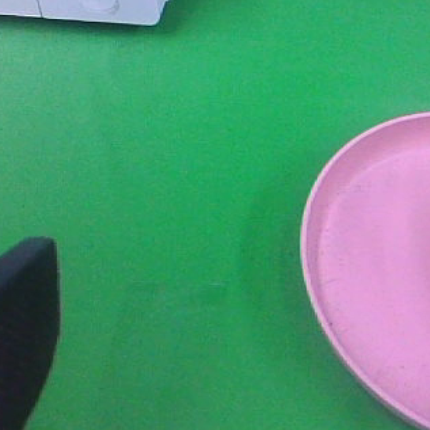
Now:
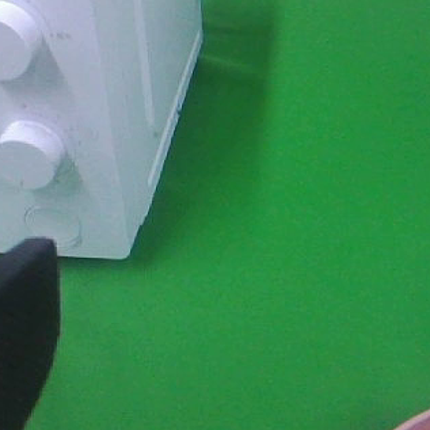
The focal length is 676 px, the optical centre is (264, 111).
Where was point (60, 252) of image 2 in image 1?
[100, 20]
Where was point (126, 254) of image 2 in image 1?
[156, 20]
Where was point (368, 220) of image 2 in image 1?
[359, 5]
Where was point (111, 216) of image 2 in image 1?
out of view
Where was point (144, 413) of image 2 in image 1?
[175, 130]
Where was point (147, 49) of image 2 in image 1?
out of view
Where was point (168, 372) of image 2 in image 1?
[193, 105]
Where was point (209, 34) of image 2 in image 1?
out of view
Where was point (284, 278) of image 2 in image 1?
[286, 46]
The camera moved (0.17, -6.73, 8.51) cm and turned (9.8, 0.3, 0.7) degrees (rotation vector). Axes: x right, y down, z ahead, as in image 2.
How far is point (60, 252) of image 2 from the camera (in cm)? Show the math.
Same point in image 1: (100, 20)
Lens distortion: small
With the camera's turn undone = (100, 20) rotated by (-9.8, -0.3, -0.7) degrees = (97, 138)
Parallax in y = 138 - 252 = -114 px
Pixels from centre = 138 - 111 = 27 px
Depth = (focal length · move down - pixels from centre · move ahead) / parallax = (676 · (-6.73) - 27 · 8.51) / (-114) = (-4549.48 - 229.77) / (-114) = -4779.25 / (-114) = 41.9 cm
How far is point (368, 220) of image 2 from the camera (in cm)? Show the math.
Same point in image 1: (359, 5)
Lens distortion: small
With the camera's turn undone = (359, 5) rotated by (-9.8, -0.3, -0.7) degrees = (354, 120)
Parallax in y = 120 - 220 = -100 px
Pixels from centre = 120 - 111 = 9 px
Depth = (focal length · move down - pixels from centre · move ahead) / parallax = (676 · (-6.73) - 9 · 8.51) / (-100) = (-4549.48 - 76.59) / (-100) = -4626.07 / (-100) = 46.3 cm
